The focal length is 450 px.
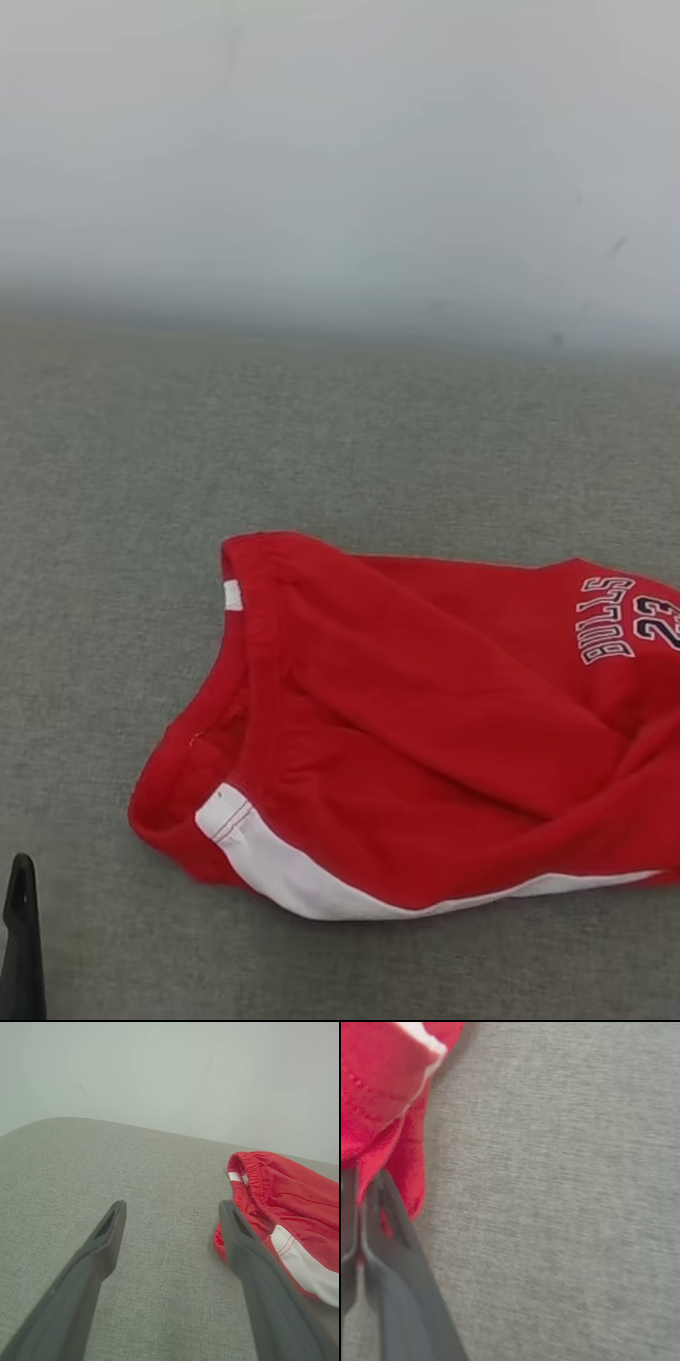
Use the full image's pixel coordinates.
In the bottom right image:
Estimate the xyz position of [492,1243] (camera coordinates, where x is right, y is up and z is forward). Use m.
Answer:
(-0.006, -0.016, 0.140)

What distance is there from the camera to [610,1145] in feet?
0.54

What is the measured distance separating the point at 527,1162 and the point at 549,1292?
0.05 metres

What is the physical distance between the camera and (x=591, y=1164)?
0.16 meters

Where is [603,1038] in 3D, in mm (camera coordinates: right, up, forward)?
(38, 64, 201)

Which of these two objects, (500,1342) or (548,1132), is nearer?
(500,1342)

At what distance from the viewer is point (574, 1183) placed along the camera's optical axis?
0.15 metres

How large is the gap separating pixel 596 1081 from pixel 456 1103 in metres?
0.05

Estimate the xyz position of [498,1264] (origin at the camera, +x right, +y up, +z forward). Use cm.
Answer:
(-0.4, -2.1, 13.6)

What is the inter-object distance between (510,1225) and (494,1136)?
0.121 ft

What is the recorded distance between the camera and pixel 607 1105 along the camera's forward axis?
17.6 centimetres

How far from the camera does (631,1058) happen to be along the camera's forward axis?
0.635 feet

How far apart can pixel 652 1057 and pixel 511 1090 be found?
57 mm

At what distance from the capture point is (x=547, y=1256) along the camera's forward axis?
0.14 metres

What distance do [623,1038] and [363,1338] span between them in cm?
15.9

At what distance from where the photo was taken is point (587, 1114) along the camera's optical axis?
173 millimetres

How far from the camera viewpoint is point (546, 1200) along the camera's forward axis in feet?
0.49

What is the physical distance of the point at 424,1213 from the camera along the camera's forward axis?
5.64 inches
